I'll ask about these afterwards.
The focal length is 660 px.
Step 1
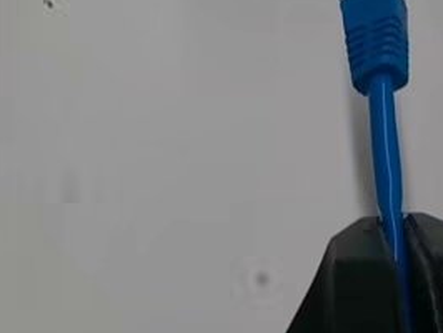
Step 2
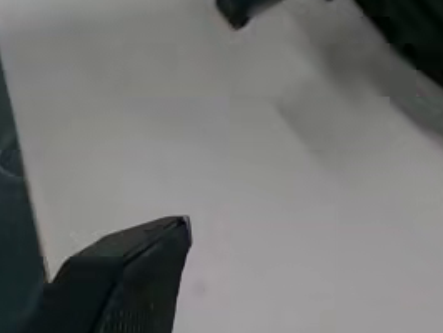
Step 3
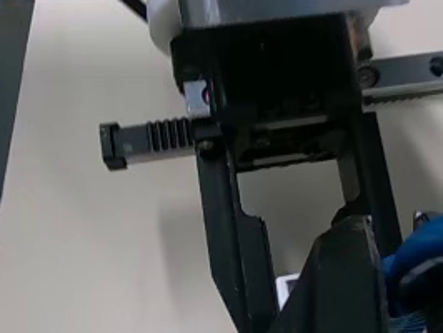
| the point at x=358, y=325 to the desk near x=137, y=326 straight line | 14.0 centimetres |
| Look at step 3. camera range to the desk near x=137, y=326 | 19.9 centimetres |
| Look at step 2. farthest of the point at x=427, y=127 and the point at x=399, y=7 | the point at x=427, y=127 |
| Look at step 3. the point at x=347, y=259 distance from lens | 7.7 centimetres |
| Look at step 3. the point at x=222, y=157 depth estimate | 16.4 centimetres |
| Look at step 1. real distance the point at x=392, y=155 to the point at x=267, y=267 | 5.1 centimetres |
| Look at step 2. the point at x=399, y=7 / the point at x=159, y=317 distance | 14.5 centimetres |
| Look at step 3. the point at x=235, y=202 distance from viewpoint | 16.2 centimetres |
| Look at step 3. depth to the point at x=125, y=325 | 20.0 centimetres |
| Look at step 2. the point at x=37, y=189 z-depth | 26.7 centimetres |
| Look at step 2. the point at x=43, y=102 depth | 30.0 centimetres |
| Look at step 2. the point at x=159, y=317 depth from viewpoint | 9.0 centimetres |
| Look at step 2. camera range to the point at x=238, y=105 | 26.6 centimetres |
